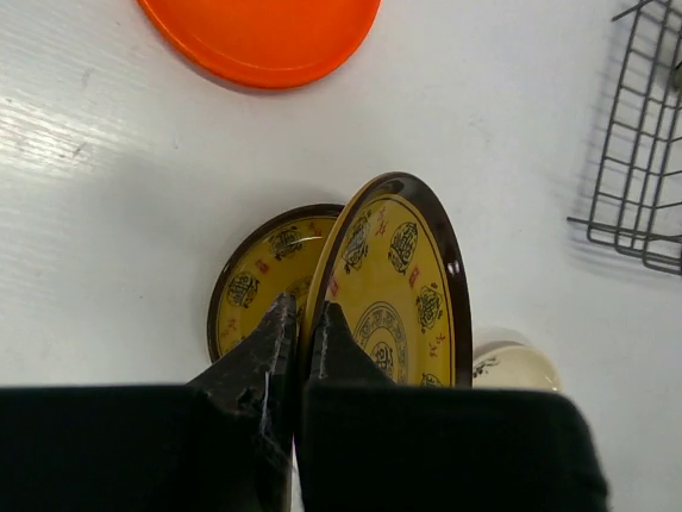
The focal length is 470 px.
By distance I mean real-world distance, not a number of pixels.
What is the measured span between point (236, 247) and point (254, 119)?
0.078m

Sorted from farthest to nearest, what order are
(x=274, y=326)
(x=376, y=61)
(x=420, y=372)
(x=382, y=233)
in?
(x=376, y=61), (x=420, y=372), (x=382, y=233), (x=274, y=326)

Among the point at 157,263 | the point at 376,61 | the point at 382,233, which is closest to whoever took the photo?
the point at 382,233

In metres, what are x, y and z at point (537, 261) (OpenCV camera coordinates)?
(0.170, 0.005, 0.409)

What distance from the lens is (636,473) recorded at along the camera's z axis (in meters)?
0.531

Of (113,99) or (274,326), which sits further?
(113,99)

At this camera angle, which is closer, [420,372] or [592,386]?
[420,372]

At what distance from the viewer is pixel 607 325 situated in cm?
46.7

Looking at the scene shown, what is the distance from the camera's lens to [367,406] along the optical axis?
0.110 ft

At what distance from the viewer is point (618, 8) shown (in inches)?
16.12

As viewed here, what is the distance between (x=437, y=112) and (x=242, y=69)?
0.483 feet

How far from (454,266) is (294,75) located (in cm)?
14.7

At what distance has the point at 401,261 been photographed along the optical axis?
0.672 feet

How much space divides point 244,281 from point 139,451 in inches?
10.26

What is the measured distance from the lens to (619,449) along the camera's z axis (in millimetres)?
509

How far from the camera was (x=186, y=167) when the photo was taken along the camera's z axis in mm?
268

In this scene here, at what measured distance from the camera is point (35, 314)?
0.800 feet

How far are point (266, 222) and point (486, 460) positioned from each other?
10.67 inches

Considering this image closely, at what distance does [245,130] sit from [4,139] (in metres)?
0.124

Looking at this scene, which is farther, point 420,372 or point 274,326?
point 420,372

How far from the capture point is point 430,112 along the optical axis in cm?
33.8

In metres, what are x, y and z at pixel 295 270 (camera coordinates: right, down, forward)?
(-0.029, 0.010, 0.304)

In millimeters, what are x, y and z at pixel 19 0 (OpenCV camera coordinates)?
(-157, -125, 222)
